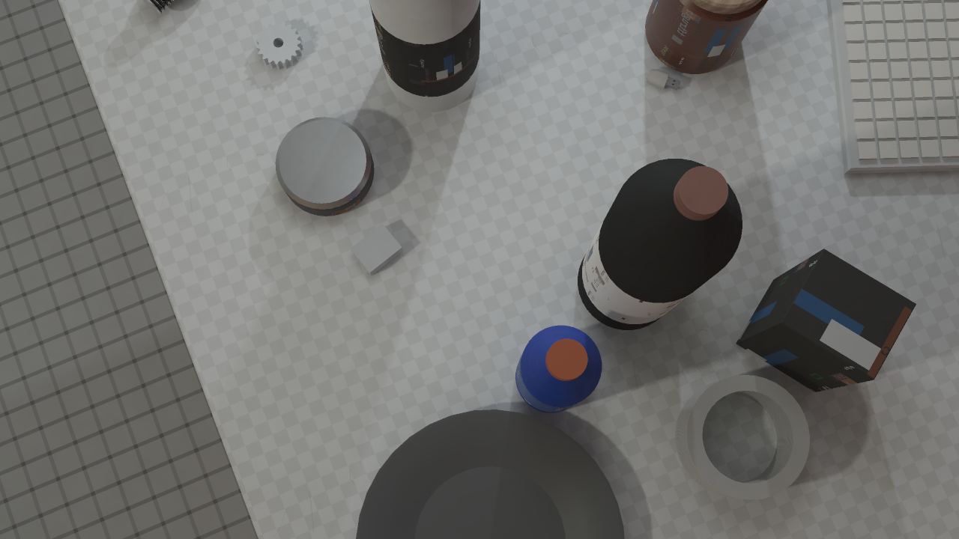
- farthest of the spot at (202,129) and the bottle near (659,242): The spot at (202,129)
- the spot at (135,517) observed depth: 1749 mm
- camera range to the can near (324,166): 898 mm
